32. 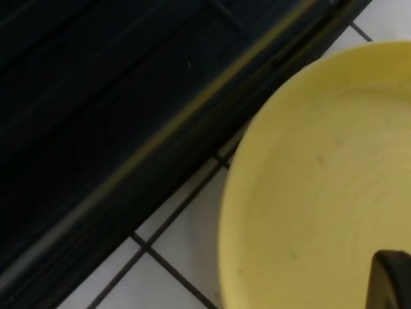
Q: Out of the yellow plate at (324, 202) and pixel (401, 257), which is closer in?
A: Pixel (401, 257)
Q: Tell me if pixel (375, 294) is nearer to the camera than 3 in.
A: No
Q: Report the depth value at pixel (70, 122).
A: ~9.6 in
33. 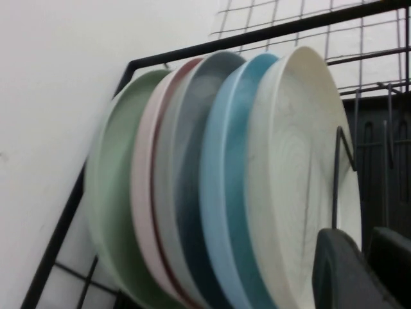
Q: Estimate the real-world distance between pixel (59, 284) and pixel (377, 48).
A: ~17.4 in
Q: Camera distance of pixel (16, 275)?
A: ~11.8 in
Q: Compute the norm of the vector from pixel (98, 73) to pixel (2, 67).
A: ~3.9 in
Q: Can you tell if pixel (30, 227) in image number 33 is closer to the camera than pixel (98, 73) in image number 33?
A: Yes
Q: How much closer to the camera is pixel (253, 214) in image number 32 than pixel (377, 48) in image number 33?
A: 9.2 in
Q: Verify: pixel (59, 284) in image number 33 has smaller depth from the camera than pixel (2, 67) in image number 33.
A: No
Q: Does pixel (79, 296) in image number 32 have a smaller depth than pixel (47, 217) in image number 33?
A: Yes
